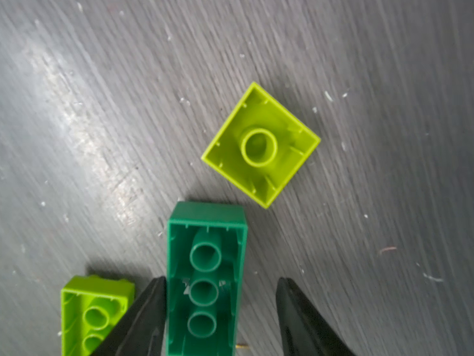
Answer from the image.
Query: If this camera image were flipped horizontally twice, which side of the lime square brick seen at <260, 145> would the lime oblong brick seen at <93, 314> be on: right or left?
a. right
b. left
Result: b
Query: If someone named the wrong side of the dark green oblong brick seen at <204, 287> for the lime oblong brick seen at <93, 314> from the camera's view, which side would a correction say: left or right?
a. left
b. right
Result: a
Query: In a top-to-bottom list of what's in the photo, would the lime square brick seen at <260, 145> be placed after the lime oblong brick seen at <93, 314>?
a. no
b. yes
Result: a
